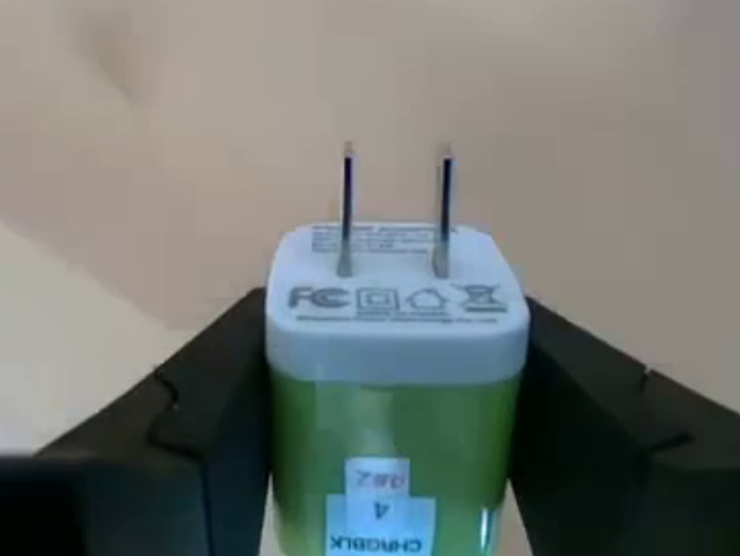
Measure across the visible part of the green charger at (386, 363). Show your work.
True size: about 3.0 cm
Edge pixels: (269, 363), (523, 363)
Size in the image = 523 - 269 = 254 px
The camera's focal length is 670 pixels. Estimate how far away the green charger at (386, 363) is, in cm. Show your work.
Distance from the camera = focal length * true size / size in the image = 670 * 3.0 / 254 = 7.9 cm
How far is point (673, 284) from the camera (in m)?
0.14
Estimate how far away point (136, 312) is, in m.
0.17
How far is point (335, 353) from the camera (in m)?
0.08
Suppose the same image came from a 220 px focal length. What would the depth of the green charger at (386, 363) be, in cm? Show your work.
Distance from the camera = focal length * true size / size in the image = 220 * 3.0 / 254 = 2.6 cm
